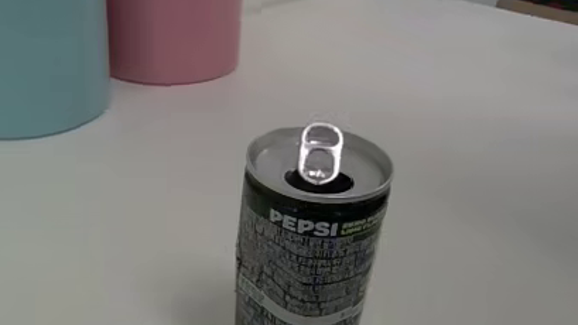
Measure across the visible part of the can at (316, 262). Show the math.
Actual size ≈ 5.1 cm
Endpoints: (237, 251), (371, 270)
Size in pixels = √((371 - 237)² + (270 - 251)²) = 135 px
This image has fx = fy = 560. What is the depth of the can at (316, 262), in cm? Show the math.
Distance = focal length · actual size / size in pixels = 560 · 5.1 / 135 = 21.2 cm
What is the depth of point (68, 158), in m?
0.407
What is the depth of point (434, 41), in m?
0.689
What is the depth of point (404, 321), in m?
0.273
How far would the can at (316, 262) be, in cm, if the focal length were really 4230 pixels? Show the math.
Distance = focal length · actual size / size in pixels = 4230 · 5.1 / 135 = 159.8 cm
